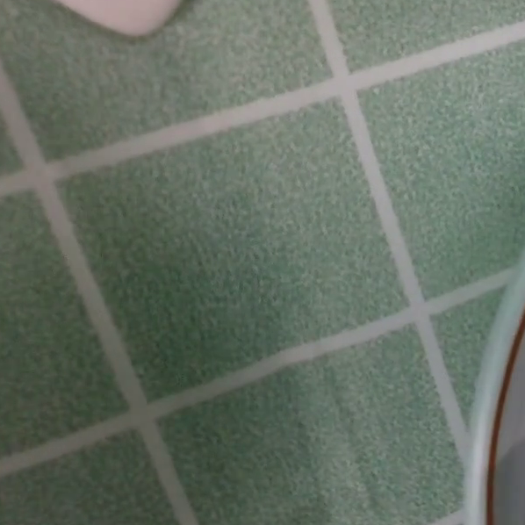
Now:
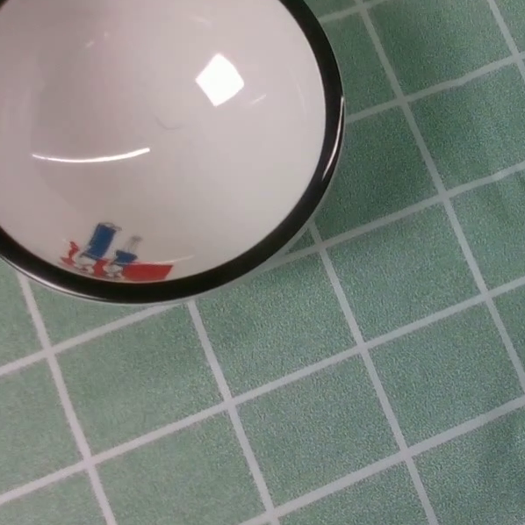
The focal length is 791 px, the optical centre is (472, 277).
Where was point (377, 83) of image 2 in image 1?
[75, 379]
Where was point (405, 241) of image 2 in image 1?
out of view
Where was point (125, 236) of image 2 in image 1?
out of view
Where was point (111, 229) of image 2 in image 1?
out of view
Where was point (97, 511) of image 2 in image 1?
out of view
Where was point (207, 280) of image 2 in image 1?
out of view
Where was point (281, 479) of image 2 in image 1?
out of view
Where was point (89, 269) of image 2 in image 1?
out of view
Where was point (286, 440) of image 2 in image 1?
out of view
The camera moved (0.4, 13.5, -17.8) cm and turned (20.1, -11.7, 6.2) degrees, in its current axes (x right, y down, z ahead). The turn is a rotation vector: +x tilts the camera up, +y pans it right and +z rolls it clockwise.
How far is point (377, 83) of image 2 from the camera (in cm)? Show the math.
In image 1: (75, 379)
Lens distortion: small
Corrected for the turn = (75, 379) rotated by (-20.1, 11.7, -6.2) degrees = (256, 704)
Parallax in y = 704 - 83 = 621 px
Pixels from centre = 704 - 277 = 427 px
Depth = (focal length · move down - pixels from centre · move ahead) / parallax = (791 · 13.5 - 427 · (-17.8)) / 621 = (10678.5 - (-7600.6)) / 621 = 18279.1 / 621 = 29.4 cm
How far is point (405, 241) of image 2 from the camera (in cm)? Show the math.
In image 1: out of view, so can't triangulate
Depth by eye ≈ 28.7 cm
